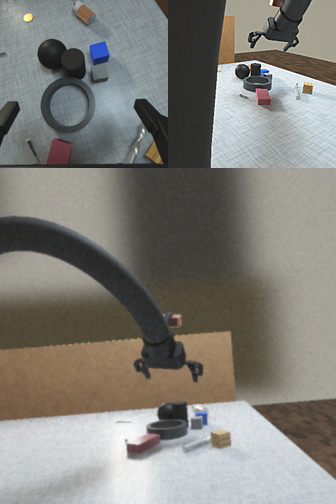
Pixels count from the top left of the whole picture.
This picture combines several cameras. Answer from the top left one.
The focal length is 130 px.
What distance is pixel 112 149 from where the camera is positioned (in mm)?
226

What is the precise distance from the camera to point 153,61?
0.262 metres

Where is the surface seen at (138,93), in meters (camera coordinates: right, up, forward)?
(0.099, -0.017, 0.248)

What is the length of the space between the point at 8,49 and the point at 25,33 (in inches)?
2.13

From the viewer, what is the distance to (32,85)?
0.261 metres

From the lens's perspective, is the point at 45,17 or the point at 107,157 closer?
the point at 107,157

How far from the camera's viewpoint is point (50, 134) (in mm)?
236

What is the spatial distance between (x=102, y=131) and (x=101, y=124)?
0.013 metres

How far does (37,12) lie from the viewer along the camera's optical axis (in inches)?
12.10

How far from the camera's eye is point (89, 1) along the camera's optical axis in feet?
1.004

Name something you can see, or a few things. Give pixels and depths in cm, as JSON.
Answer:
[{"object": "bolt", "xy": [31, 147], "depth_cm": 22.6}, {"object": "ball", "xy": [51, 53], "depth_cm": 21.7}, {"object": "block", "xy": [99, 73], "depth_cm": 23.3}, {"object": "cylinder", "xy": [74, 63], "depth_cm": 20.2}]

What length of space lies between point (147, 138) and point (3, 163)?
25.7cm

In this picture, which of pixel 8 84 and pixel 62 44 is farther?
pixel 8 84

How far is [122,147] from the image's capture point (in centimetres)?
22.6

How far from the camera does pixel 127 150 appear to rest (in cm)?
22.4

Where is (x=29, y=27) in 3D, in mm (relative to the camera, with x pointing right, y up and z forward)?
(-129, 132, 297)

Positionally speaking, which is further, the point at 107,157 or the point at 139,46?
the point at 139,46

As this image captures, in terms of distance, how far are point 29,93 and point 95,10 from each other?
0.234 metres
